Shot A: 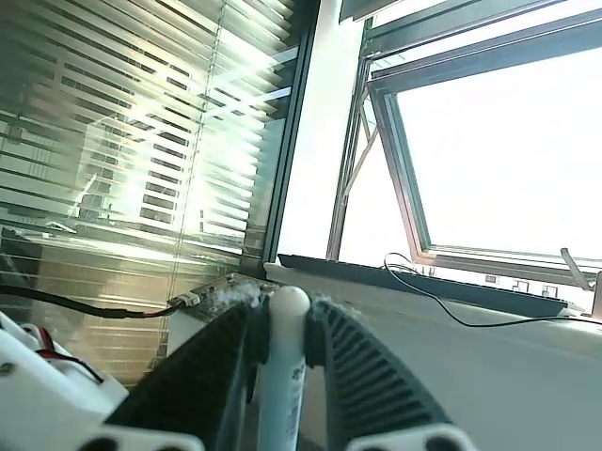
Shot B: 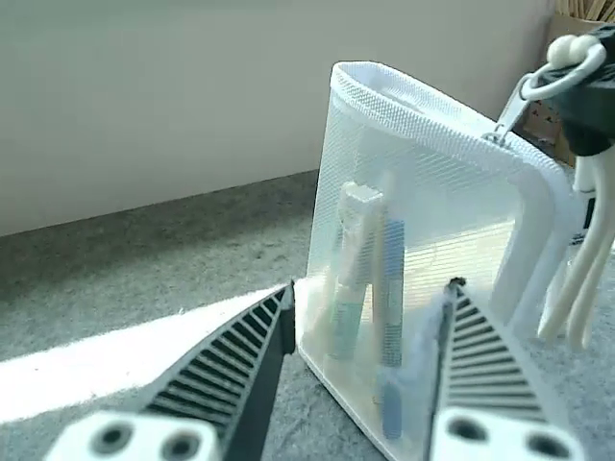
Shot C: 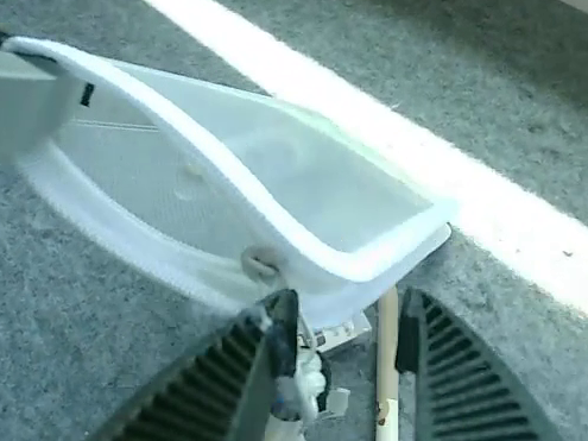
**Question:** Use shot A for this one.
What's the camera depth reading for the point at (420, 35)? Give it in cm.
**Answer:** 83.1

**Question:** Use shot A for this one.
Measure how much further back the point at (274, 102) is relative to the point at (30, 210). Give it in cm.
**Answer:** 25.1

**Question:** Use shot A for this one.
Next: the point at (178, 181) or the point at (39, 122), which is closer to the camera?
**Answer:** point at (39, 122)

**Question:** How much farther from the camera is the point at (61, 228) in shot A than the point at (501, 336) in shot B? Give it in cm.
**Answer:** 53.5

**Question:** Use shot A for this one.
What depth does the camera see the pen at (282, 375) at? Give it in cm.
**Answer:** 12.2

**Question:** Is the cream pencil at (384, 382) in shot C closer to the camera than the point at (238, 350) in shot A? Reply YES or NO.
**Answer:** NO

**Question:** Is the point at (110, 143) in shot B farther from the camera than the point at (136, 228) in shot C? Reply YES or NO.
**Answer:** YES

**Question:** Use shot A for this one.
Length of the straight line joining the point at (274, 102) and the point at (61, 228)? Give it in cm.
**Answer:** 45.0

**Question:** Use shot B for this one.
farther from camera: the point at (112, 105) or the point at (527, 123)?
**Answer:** point at (527, 123)

